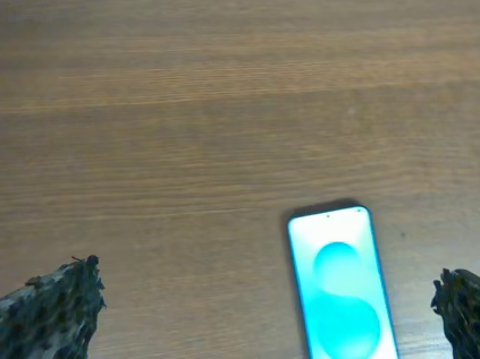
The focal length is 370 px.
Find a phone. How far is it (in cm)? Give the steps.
Location: (345, 307)
Edge pixels: (299, 294), (382, 280)
Size in pixels = √((382 - 299)² + (294 - 280)²) = 84 px
Real size ≈ 7.4 cm
Depth = focal length · real size / size in pixels = 370 · 7.4 / 84 = 32.6 cm
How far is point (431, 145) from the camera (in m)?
0.36
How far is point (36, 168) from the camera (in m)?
0.32
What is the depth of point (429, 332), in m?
0.33
